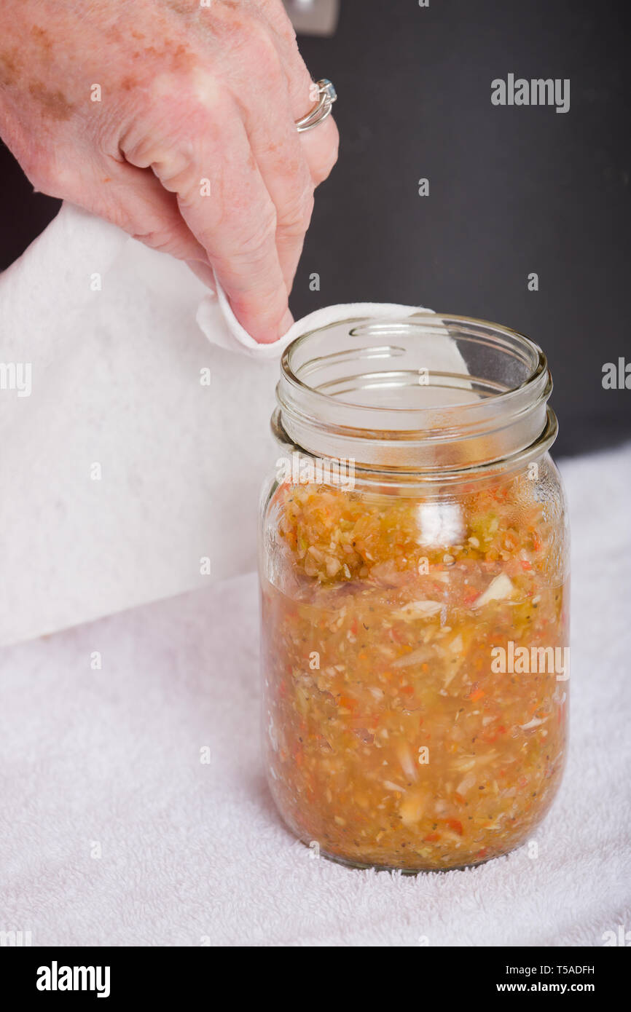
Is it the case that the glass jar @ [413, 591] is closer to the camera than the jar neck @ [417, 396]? Yep
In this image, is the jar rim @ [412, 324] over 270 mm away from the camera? Yep
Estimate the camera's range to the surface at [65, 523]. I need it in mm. Close to 514 mm.
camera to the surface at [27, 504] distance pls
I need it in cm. It's about 50.4 cm away.
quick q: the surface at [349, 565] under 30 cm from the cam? Nope
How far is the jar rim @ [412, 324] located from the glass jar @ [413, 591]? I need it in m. Close to 0.091 m.
